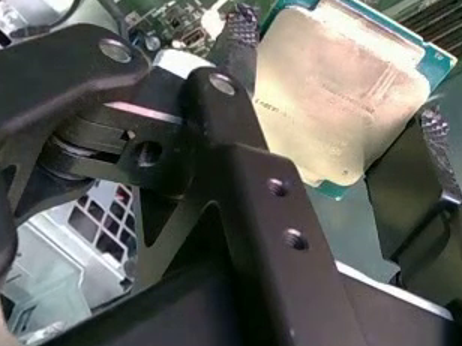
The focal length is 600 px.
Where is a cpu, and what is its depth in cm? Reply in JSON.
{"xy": [342, 98], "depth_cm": 14.3}
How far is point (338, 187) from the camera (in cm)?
15.7
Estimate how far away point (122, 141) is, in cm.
10.5
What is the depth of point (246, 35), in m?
0.139
